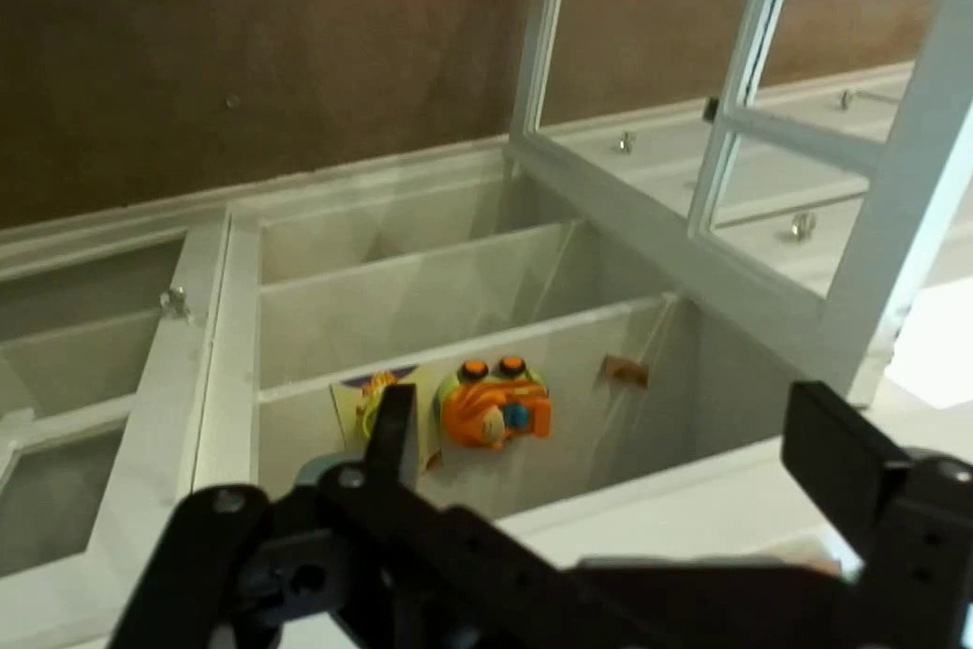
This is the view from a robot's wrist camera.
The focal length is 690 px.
Estimate the orange toy's real width, not how big it looks in the image. Use a full sentence. In reality, the orange toy is 3.4 inches wide.
Along its longest axis, how long is the orange toy? Use a full sentence. End to end, the orange toy spans about 4.9 inches.
Find the distance between the orange toy and the camera. Use a full sentence. The orange toy has a depth from the camera of 29.1 inches.
